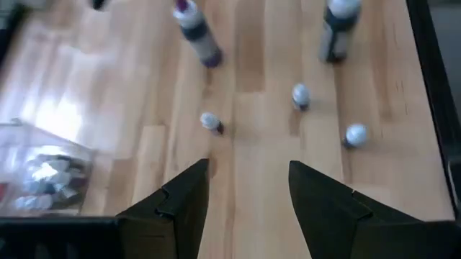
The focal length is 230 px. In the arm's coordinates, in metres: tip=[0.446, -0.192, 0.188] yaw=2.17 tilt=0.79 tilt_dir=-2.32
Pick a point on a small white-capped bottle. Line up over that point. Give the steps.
Small white-capped bottle: pixel (301, 93)
Spot straight below the gripper: (276, 208)
Error right in the image ≈ 0.039 m
Error up in the image ≈ 0.112 m
Image right, in the arm's axes = (cos(yaw), sin(yaw)) = (cos(2.17), sin(2.17)) = (-0.564, 0.826)
Image up, in the arm's axes = (-sin(yaw), cos(yaw)) = (-0.826, -0.564)
Move = error right * image right + error up * image up = 0.039 * (-0.564, 0.826) + 0.112 * (-0.826, -0.564) = (-0.115, -0.031) m
Target = tip + move = (0.446, -0.192) + (-0.115, -0.031) = (0.331, -0.223) m
Distance to move = sqrt((-0.115)^2 + (-0.031)^2) = 0.119 m
Lined up already (within 0.02 m)? 0.119 >= 0.02, so no
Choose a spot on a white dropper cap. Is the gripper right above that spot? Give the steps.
White dropper cap: pixel (356, 133)
Spot straight below the gripper: (276, 208)
Error right in the image ≈ 0.085 m
Error up in the image ≈ 0.063 m
Image right, in the arm's axes = (cos(yaw), sin(yaw)) = (cos(2.17), sin(2.17)) = (-0.564, 0.826)
Image up, in the arm's axes = (-sin(yaw), cos(yaw)) = (-0.826, -0.564)
Move = error right * image right + error up * image up = 0.085 * (-0.564, 0.826) + 0.063 * (-0.826, -0.564) = (-0.100, 0.035) m
Target = tip + move = (0.446, -0.192) + (-0.100, 0.035) = (0.346, -0.157) m
Distance to move = sqrt((-0.100)^2 + 0.035^2) = 0.106 m
Lined up (within 0.02 m)? 0.106 >= 0.02, so no
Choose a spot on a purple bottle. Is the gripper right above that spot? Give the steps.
Purple bottle: pixel (197, 34)
Spot straight below the gripper: (276, 208)
Error right in the image ≈ -0.074 m
Error up in the image ≈ 0.195 m
Image right, in the arm's axes = (cos(yaw), sin(yaw)) = (cos(2.17), sin(2.17)) = (-0.564, 0.826)
Image up, in the arm's axes = (-sin(yaw), cos(yaw)) = (-0.826, -0.564)
Move = error right * image right + error up * image up = -0.074 * (-0.564, 0.826) + 0.195 * (-0.826, -0.564) = (-0.119, -0.171) m
Target = tip + move = (0.446, -0.192) + (-0.119, -0.171) = (0.327, -0.363) m
Distance to move = sqrt((-0.119)^2 + (-0.171)^2) = 0.208 m
Lined up (within 0.02 m)? 0.208 >= 0.02, so no
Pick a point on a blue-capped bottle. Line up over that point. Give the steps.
Blue-capped bottle: pixel (341, 16)
Spot straight below the gripper: (276, 208)
Error right in the image ≈ 0.082 m
Error up in the image ≈ 0.167 m
Image right, in the arm's axes = (cos(yaw), sin(yaw)) = (cos(2.17), sin(2.17)) = (-0.564, 0.826)
Image up, in the arm's axes = (-sin(yaw), cos(yaw)) = (-0.826, -0.564)
Move = error right * image right + error up * image up = 0.082 * (-0.564, 0.826) + 0.167 * (-0.826, -0.564) = (-0.184, -0.026) m
Target = tip + move = (0.446, -0.192) + (-0.184, -0.026) = (0.262, -0.218) m
Distance to move = sqrt((-0.184)^2 + (-0.026)^2) = 0.186 m
Lined up already (within 0.02 m)? 0.186 >= 0.02, so no
